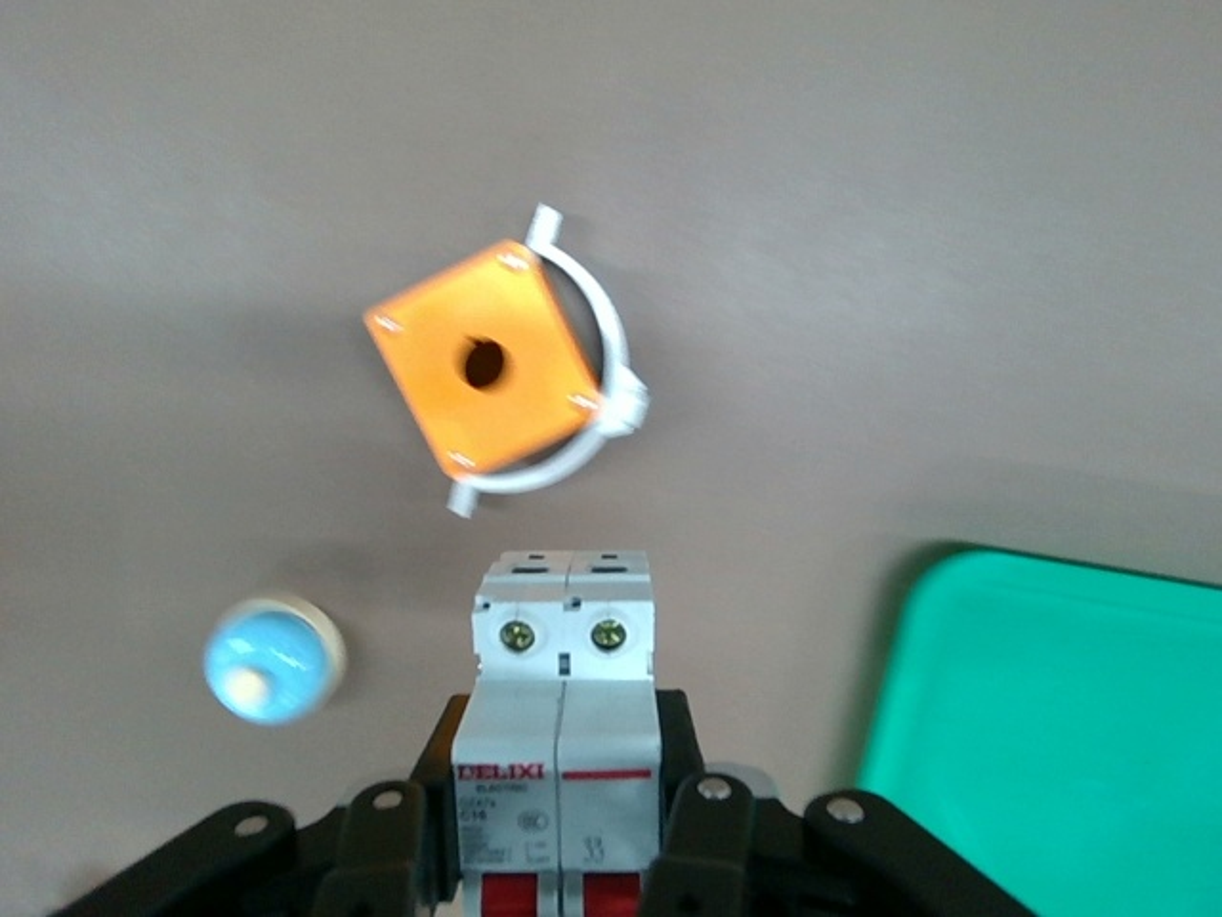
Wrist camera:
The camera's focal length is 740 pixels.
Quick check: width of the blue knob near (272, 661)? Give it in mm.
~67 millimetres.
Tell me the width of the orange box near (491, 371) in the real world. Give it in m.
~0.075 metres.
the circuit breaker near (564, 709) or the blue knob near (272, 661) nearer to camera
The circuit breaker.
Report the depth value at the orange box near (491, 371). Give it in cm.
~31.6 centimetres.
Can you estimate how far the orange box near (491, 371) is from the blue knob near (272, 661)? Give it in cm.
~19.1 centimetres.
